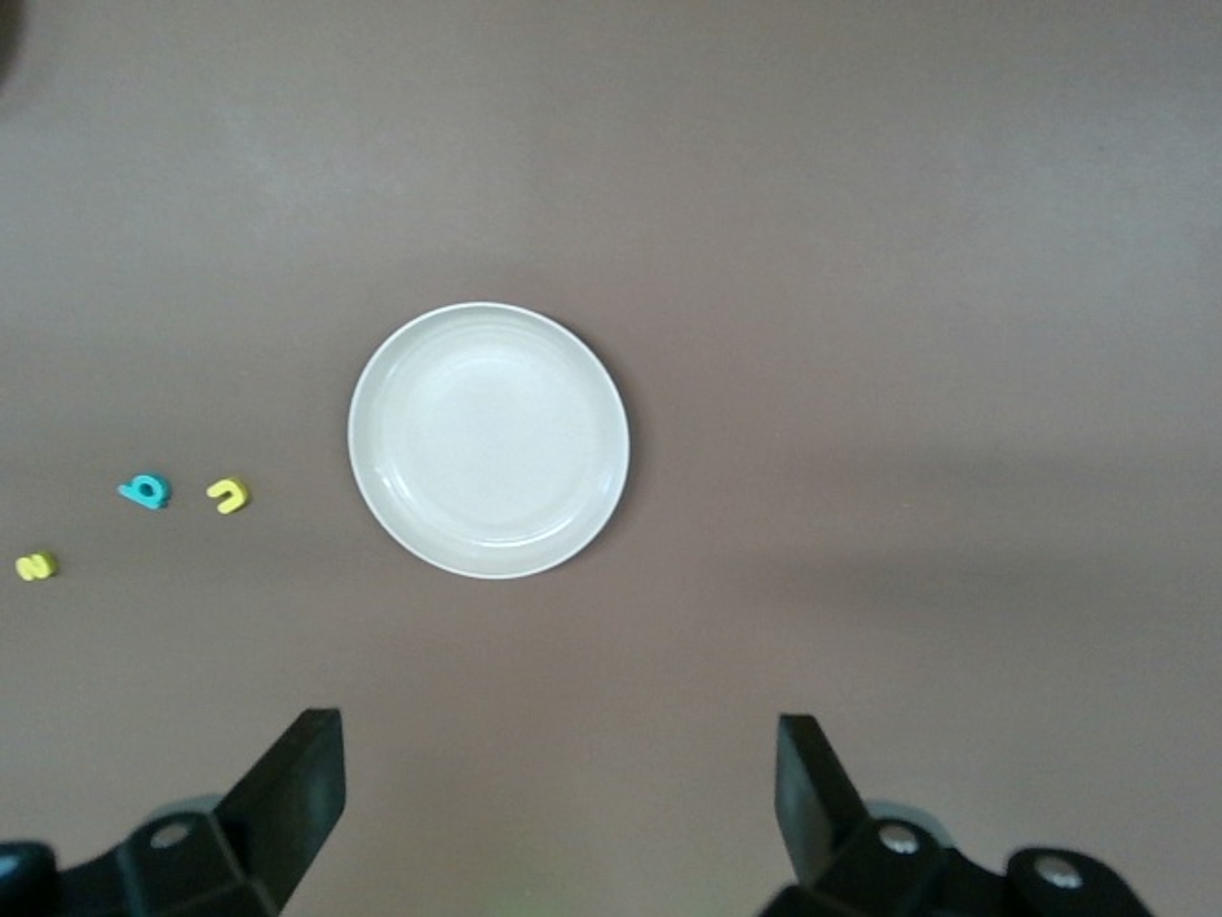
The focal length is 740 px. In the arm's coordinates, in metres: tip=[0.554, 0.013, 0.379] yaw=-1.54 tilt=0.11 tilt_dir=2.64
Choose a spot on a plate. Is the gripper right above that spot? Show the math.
Plate: pixel (485, 421)
Where the gripper would land: (623, 440)
Offset right in the image: about -0.101 m
Offset up in the image: about 0.011 m
Image right, in the arm's axes = (cos(yaw), sin(yaw)) = (cos(-1.54), sin(-1.54)) = (0.031, -1.000)
Image up, in the arm's axes = (-sin(yaw), cos(yaw)) = (1.000, 0.031)
Move = offset right * image right + offset up * image up = -0.101 * (0.031, -1.000) + 0.011 * (1.000, 0.031) = (0.008, 0.101) m
Target = tip + move = (0.554, 0.013) + (0.008, 0.101) = (0.562, 0.114) m
Distance to move = sqrt(0.008^2 + 0.101^2) = 0.101 m
Lined up (within 0.02 m)? 0.101 >= 0.02, so no
